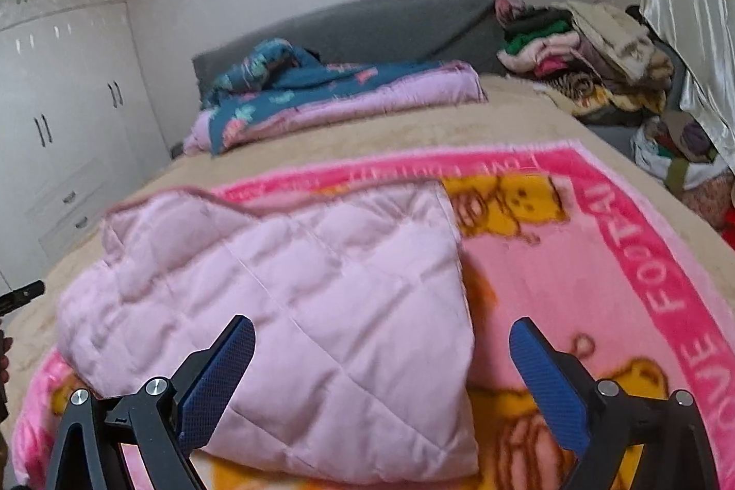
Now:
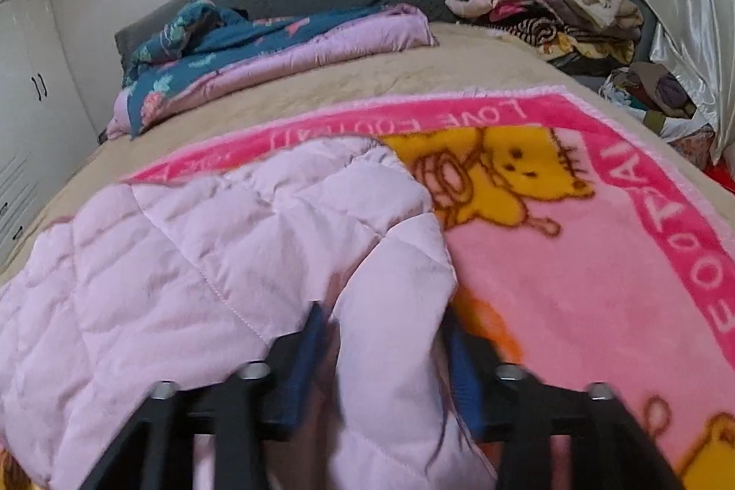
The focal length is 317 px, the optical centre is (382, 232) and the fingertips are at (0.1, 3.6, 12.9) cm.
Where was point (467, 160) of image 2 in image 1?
[488, 197]
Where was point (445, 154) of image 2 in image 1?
[473, 193]
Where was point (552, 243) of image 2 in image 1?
[532, 249]
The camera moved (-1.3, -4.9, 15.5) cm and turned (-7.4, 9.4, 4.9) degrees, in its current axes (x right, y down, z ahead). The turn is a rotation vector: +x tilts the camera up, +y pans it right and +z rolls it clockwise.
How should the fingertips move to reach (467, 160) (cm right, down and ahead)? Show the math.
Match in image 1: (488, 197)
Lens distortion: small
Without the rotation = (488, 197) rotated by (7.4, -9.4, -4.9) degrees = (430, 150)
Disparity in x = 430 - 467 = -37 px
Pixels from centre = 430 - 382 = 48 px
Depth = (focal length * move right - pixels from centre * move ahead) / disparity = (317 * (-1.3) - 48 * 15.5) / (-37) = (-412.1 - 744) / (-37) = -1156.1 / (-37) = 31.2 cm
Right of the camera ~ 8.7 cm
Down from the camera ~ -7.4 cm
Offset = (right, down, depth) - fingertips = (8.7, -7.4, 31.2) - (0.1, 3.6, 12.9) = (8.6, -11.0, 18.3) cm
Between the fingers? no
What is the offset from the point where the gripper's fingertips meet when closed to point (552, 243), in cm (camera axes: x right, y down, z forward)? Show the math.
Match in image 1: (532, 249)
Lens distortion: significant, but it mostly cancels in the depth
Without the rotation = (532, 249) rotated by (7.4, -9.4, -4.9) degrees = (472, 198)
Disparity in x = 472 - 552 = -80 px
Pixels from centre = 472 - 382 = 90 px
Depth = (focal length * move right - pixels from centre * move ahead) / disparity = (317 * (-1.3) - 90 * 15.5) / (-80) = (-412.1 - 1395) / (-80) = -1807.1 / (-80) = 22.6 cm
Right of the camera ~ 13.5 cm
Down from the camera ~ 0.9 cm
Offset = (right, down, depth) - fingertips = (13.5, 0.9, 22.6) - (0.1, 3.6, 12.9) = (13.4, -2.7, 9.7) cm
Between the fingers? no
